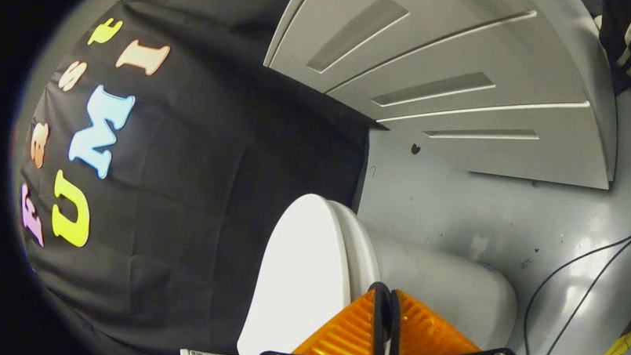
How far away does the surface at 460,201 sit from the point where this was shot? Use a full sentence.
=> Looking through the camera, the surface at 460,201 is about 0.559 m away.
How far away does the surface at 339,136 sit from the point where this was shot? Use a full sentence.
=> Looking through the camera, the surface at 339,136 is about 1.195 m away.
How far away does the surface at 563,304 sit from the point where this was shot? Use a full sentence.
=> Looking through the camera, the surface at 563,304 is about 0.233 m away.
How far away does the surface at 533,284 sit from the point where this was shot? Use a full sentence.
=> Looking through the camera, the surface at 533,284 is about 0.320 m away.
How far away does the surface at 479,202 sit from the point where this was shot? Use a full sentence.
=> Looking through the camera, the surface at 479,202 is about 0.510 m away.
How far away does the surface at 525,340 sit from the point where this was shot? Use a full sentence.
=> Looking through the camera, the surface at 525,340 is about 0.267 m away.
